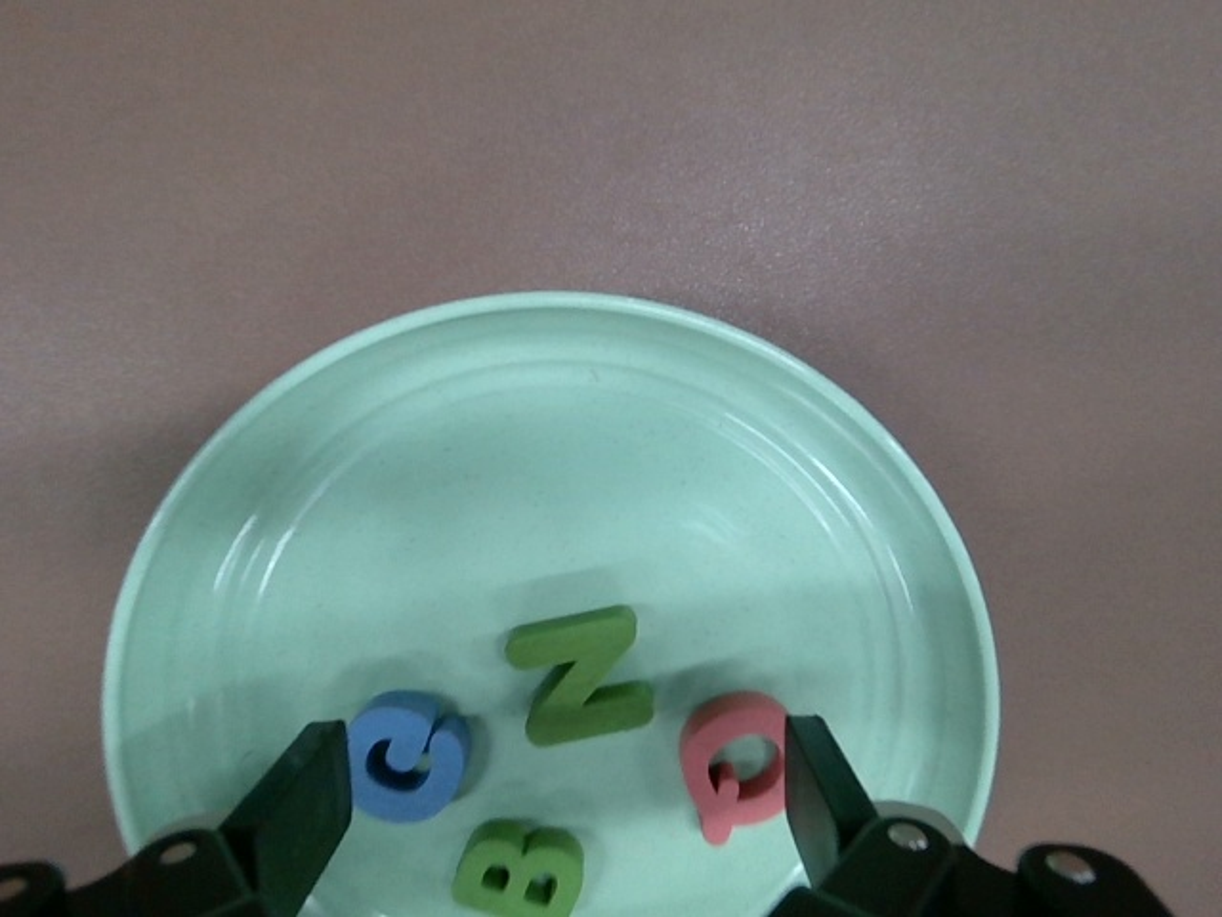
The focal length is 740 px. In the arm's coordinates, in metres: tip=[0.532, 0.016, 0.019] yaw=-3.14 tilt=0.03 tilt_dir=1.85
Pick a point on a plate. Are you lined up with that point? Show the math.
Plate: pixel (554, 383)
Going straight down, the gripper lands at: (569, 699)
Error right in the image ≈ -0.002 m
Error up in the image ≈ 0.076 m
Image right, in the arm's axes = (cos(yaw), sin(yaw)) = (cos(-3.14), sin(-3.14)) = (-1.000, -0.002)
Image up, in the arm's axes = (-sin(yaw), cos(yaw)) = (0.002, -1.000)
Move = error right × image right + error up × image up = -0.002 × (-1.000, -0.002) + 0.076 × (0.002, -1.000) = (0.002, -0.076) m
Goal = tip + move = (0.532, 0.016) + (0.002, -0.076) = (0.534, -0.060) m
Distance to move = √(0.002² + (-0.076)²) = 0.076 m
Lined up (within 0.02 m)? 0.076 ≥ 0.02, so no
